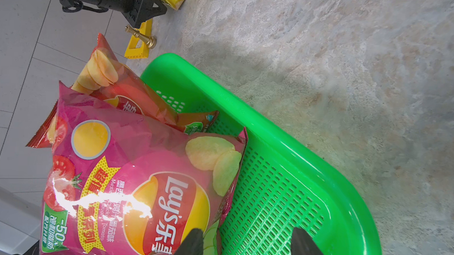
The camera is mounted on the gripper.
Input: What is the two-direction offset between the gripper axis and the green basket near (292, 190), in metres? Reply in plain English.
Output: To center the green basket near (292, 190) on the tool axis, the gripper moves 0.059 m right and 0.096 m down.
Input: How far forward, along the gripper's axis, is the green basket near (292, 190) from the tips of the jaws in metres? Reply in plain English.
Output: Measured along the approach axis, the fingertips are short of the green basket by 0.132 m.
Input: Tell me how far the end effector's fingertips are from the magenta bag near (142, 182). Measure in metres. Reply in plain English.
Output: The magenta bag lies roughly 0.149 m from the fingertips.
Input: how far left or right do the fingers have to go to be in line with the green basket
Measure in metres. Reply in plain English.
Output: The lateral offset of the green basket from the gripper fingertips is 0.059 m right.
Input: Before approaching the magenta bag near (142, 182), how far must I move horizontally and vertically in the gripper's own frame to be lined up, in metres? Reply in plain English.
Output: The in-plane displacement from the gripper axis to the magenta bag near (142, 182) amounts to 0.109 m left and 0.047 m down.
